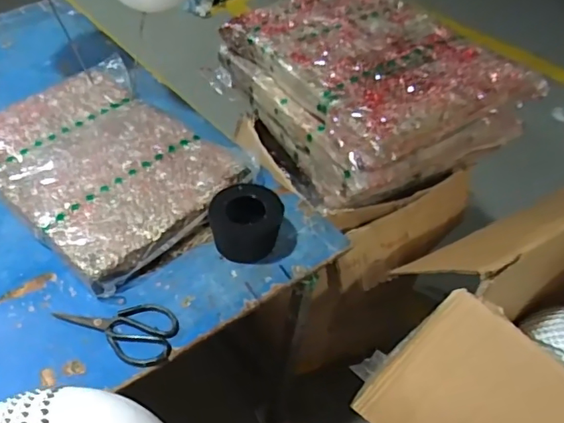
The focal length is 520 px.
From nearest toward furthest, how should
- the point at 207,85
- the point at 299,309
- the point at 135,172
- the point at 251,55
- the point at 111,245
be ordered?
1. the point at 111,245
2. the point at 135,172
3. the point at 299,309
4. the point at 251,55
5. the point at 207,85

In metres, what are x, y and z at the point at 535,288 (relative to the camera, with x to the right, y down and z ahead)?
(0.532, 0.169, 1.187)

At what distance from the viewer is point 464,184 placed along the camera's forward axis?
3.962 ft

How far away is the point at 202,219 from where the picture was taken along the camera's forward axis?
875 mm

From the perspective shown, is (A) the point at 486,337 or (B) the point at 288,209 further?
(B) the point at 288,209

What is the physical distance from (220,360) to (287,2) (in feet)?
2.983

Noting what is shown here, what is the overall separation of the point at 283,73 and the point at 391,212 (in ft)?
1.148

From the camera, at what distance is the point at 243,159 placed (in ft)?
3.226

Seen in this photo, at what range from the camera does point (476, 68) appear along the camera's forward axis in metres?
1.098

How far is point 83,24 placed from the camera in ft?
4.974

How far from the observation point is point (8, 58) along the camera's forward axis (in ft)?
4.383

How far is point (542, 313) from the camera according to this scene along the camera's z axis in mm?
1220

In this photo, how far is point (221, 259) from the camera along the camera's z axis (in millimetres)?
859

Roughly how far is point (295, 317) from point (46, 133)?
2.014 ft

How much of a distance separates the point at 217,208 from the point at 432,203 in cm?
51.1

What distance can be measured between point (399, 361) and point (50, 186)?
65.9 cm

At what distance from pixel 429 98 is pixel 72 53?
33.21 inches

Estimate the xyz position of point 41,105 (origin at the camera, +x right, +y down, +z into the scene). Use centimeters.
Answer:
(-50.3, -22.2, 105.9)

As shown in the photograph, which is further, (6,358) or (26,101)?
(26,101)

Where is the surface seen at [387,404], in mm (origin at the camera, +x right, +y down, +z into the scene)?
(164, 305, 829)

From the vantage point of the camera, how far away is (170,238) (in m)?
0.838

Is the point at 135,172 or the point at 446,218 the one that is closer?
the point at 135,172

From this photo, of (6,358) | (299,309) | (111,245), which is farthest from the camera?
(299,309)
